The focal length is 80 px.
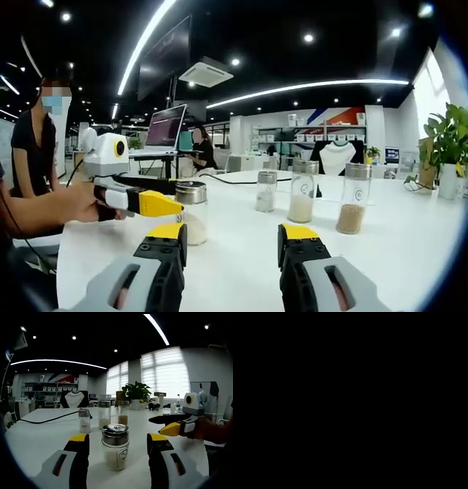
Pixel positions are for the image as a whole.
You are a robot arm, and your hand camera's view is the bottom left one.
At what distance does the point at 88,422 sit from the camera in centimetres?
26.4

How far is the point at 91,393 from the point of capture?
10.543 feet

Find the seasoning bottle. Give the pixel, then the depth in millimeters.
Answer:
(115, 448), 97 millimeters

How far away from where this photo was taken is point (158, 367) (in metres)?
2.153

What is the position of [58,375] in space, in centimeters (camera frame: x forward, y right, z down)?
(364.2, -399.5, -167.4)

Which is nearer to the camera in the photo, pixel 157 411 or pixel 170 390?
pixel 157 411

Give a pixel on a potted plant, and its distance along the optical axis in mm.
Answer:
(136, 391), 931 mm

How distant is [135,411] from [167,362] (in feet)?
7.334

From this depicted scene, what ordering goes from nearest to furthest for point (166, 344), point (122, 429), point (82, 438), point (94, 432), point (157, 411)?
point (82, 438) < point (122, 429) < point (94, 432) < point (157, 411) < point (166, 344)

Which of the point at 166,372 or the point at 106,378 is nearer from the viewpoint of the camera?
the point at 166,372

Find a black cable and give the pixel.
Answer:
(46, 421)

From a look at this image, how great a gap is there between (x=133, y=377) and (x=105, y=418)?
113.39 inches

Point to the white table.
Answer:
[36, 438]

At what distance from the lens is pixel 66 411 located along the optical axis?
66.3 centimetres

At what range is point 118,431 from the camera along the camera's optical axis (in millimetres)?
105

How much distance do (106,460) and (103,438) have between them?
48 millimetres

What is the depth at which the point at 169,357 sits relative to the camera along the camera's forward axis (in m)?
1.814

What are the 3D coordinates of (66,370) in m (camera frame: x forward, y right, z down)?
(3.824, -3.439, -1.991)

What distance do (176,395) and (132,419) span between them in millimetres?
2044

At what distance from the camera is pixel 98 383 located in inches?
201.68

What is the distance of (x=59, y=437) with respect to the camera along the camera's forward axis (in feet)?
0.591
